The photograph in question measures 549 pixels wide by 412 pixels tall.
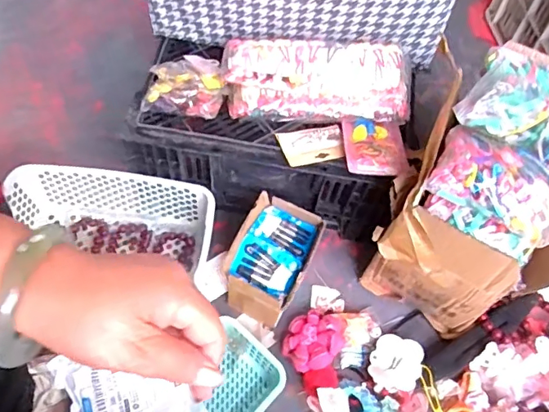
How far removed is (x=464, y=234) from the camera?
0.537m

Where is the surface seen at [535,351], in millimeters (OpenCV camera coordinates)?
(362, 202, 707)

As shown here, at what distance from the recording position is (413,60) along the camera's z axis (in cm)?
71.4

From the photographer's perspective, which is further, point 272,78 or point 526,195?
point 272,78

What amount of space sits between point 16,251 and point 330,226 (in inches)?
22.33

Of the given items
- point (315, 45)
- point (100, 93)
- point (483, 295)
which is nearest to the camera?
point (483, 295)

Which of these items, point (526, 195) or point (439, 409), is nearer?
point (526, 195)

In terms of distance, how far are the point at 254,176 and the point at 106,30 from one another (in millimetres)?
471

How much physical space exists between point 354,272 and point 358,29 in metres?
0.352

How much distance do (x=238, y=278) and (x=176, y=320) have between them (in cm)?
36.5

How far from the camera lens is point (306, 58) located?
64.1 centimetres

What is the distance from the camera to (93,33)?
96.0cm

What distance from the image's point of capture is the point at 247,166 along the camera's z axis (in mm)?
702

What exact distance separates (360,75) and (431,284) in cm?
27.2

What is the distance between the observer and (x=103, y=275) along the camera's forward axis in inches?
10.14

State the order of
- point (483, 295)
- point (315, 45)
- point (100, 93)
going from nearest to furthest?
point (483, 295)
point (315, 45)
point (100, 93)

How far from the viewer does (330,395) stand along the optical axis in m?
0.663

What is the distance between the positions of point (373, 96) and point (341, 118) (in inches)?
2.37

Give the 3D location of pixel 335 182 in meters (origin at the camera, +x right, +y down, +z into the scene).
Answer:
(0.083, -0.032, 0.700)

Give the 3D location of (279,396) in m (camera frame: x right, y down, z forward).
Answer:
(0.007, 0.255, 0.686)

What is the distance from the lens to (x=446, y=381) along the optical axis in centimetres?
69.8

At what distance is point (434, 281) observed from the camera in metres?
0.617

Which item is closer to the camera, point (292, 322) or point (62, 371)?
point (62, 371)
